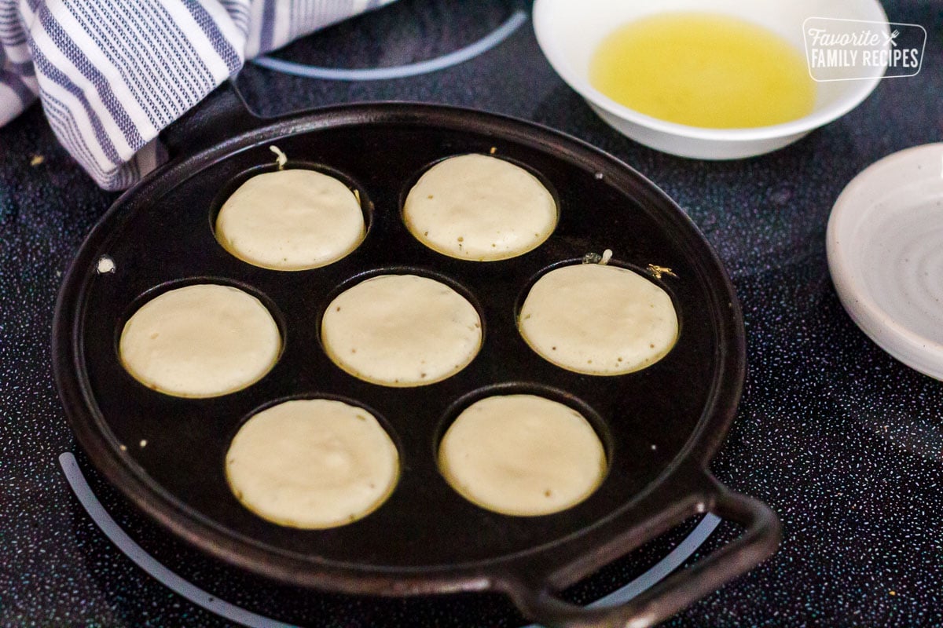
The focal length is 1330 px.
### between the yellow melted butter at pixel (704, 71) and the round batter cake at pixel (312, 463) which is further from camera
The yellow melted butter.

### How much is the distance from the yellow melted butter at pixel (704, 71) to the round batter cake at pixel (312, 463)? [centimeters] A rough figure will do.
27 centimetres.

### Of the spot at (542, 182) and the spot at (384, 49), which one is farther from the camera?
The spot at (384, 49).

### From where the camera sits, does the spot at (647, 211) lie nearer than the spot at (254, 498)?
No.

### How far does the spot at (384, 49) sit from the spot at (542, 182)? [centimeters] A rough figure will do.
16 centimetres.

### Could you tell me how far apart the spot at (647, 211) and the spot at (254, 498) really are? [centimeters] A rough figure will do.
18 centimetres.

